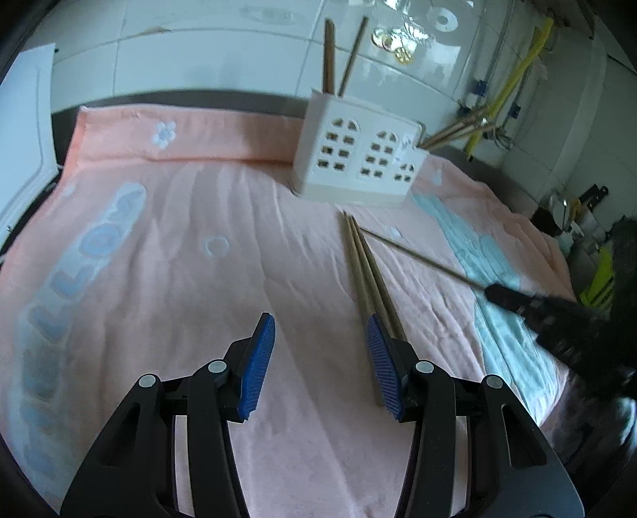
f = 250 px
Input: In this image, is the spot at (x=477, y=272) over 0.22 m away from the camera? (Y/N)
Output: Y
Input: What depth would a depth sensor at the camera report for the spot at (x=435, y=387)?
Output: Measured from the camera, the spot at (x=435, y=387) is 0.064 m away.
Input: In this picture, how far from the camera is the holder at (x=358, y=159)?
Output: The holder at (x=358, y=159) is at a depth of 0.302 m.
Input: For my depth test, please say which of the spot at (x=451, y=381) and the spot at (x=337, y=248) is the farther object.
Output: Between the spot at (x=337, y=248) and the spot at (x=451, y=381), the one that lies farther from the camera is the spot at (x=337, y=248).
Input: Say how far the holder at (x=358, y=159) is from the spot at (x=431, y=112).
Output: The Euclidean distance from the holder at (x=358, y=159) to the spot at (x=431, y=112) measures 0.291 m.
